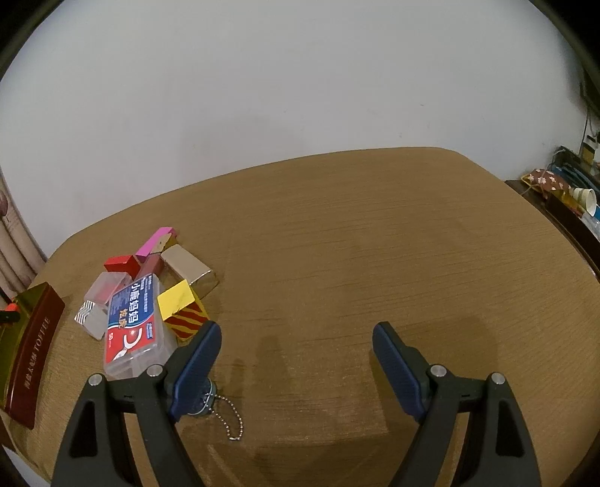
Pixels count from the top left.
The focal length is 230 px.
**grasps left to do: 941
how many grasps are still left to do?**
941 grasps

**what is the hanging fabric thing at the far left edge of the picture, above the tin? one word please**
curtain

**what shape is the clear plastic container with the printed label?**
it's rectangular with rounded corners.

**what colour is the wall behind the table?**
the wall is white.

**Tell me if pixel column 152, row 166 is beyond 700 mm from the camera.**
No.

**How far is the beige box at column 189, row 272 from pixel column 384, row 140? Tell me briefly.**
Around 429 mm.

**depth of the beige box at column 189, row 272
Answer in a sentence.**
It's 183 mm away.

